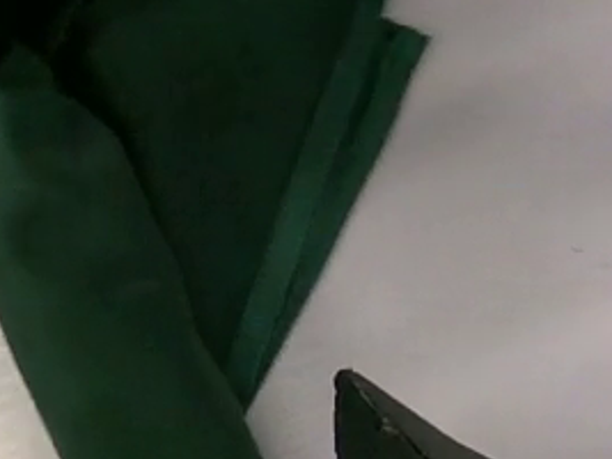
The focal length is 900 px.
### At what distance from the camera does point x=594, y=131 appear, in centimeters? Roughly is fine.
24 cm.

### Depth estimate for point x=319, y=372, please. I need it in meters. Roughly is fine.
0.22 m.

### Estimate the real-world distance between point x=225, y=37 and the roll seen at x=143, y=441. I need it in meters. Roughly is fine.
0.10 m.

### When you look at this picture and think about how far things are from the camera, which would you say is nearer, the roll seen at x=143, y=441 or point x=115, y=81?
The roll seen at x=143, y=441.

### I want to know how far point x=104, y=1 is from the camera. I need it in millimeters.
221 mm.

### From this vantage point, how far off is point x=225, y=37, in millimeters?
225 mm.

